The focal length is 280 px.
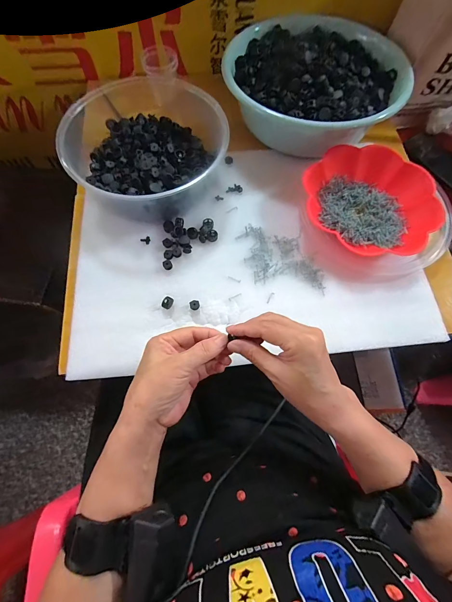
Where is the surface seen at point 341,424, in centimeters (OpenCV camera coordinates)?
(11.4, 12.2, 27.7)

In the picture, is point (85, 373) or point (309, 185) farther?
point (309, 185)

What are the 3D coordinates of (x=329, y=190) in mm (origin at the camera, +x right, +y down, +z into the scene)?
(172, -184, 466)

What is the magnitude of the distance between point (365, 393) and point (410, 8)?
747 millimetres

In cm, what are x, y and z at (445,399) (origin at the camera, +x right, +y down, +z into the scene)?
(57.5, 25.8, 73.3)

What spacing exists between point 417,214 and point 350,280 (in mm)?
146

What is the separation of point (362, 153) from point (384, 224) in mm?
128

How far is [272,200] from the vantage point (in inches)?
18.96

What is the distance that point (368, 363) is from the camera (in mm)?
691

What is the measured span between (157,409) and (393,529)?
0.242 meters

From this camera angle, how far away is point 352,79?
45.6 cm

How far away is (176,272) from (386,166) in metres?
0.391

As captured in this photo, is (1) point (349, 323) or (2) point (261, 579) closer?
(2) point (261, 579)

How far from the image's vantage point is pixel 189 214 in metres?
0.464

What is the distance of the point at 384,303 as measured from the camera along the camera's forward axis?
0.419 meters

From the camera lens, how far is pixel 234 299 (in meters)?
0.420

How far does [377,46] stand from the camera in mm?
486

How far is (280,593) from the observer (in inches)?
7.71

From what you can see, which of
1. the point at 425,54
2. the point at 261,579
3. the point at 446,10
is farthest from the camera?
the point at 425,54

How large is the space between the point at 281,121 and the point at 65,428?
1.002 meters

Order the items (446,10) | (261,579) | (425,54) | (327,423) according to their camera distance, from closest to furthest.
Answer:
(261,579)
(327,423)
(446,10)
(425,54)

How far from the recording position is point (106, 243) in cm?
44.9
